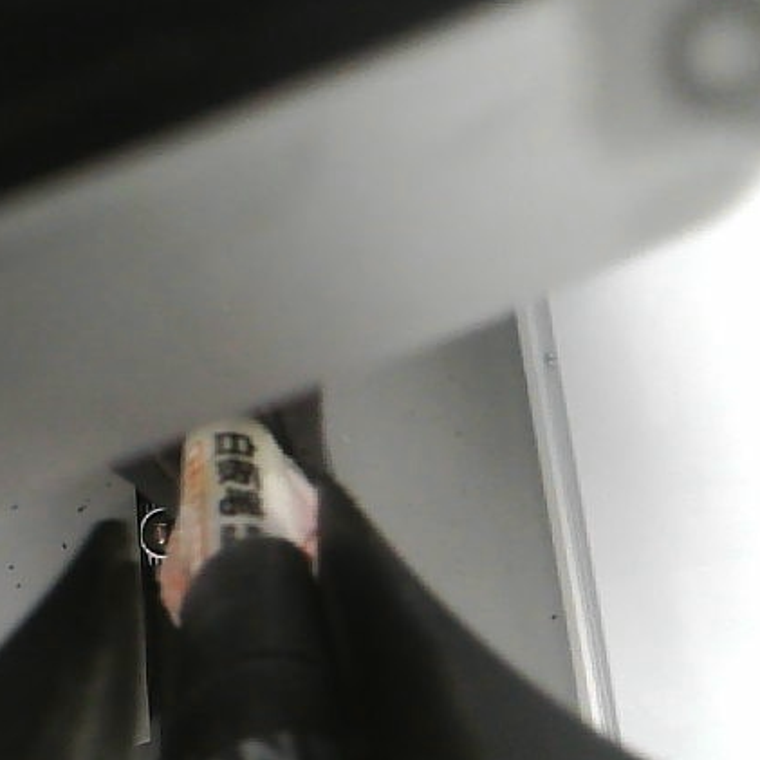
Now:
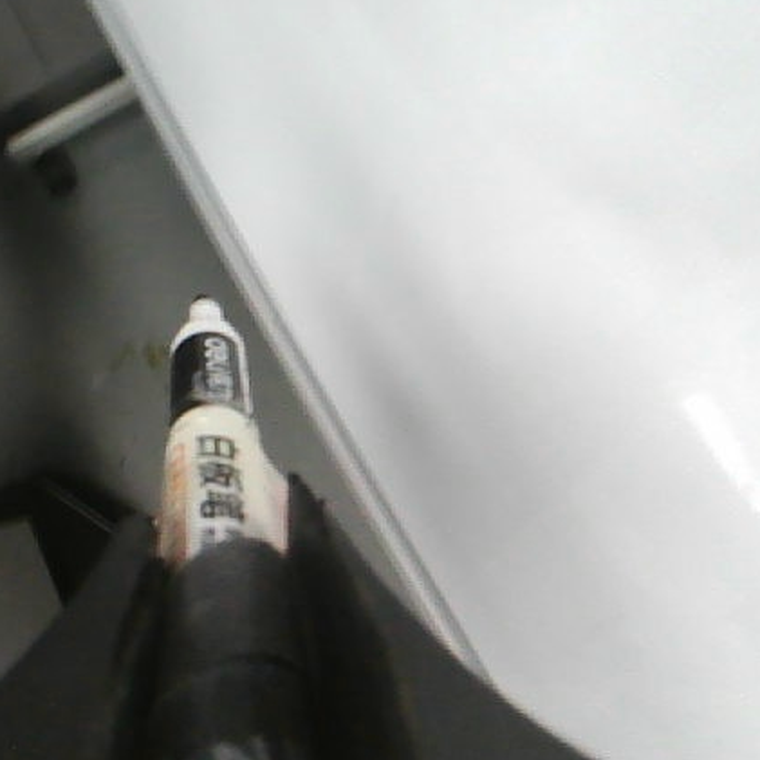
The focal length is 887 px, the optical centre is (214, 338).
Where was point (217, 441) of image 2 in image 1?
moved
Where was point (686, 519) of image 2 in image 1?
out of view
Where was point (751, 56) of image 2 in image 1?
out of view
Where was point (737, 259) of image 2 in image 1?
out of view
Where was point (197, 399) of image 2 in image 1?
moved
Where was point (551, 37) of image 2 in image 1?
out of view
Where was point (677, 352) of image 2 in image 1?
out of view
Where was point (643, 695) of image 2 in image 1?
out of view
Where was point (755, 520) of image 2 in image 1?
out of view
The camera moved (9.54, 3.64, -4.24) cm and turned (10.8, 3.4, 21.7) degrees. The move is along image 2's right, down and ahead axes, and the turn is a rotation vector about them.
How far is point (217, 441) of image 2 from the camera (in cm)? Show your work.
Same point in image 1: it moved, so can't triangulate
Depth ≈ 13.3 cm
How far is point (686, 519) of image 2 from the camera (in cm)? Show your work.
Same point in image 1: out of view, so can't triangulate
Depth ≈ 27.5 cm
